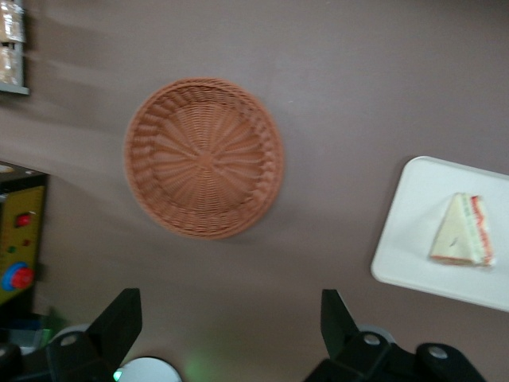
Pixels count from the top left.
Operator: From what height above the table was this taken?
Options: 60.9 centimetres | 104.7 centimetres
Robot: 60.9 centimetres
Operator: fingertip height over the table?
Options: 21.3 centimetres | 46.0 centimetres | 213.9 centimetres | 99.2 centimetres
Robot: 46.0 centimetres
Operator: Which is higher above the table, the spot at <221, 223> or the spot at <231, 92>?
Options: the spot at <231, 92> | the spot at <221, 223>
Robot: the spot at <231, 92>
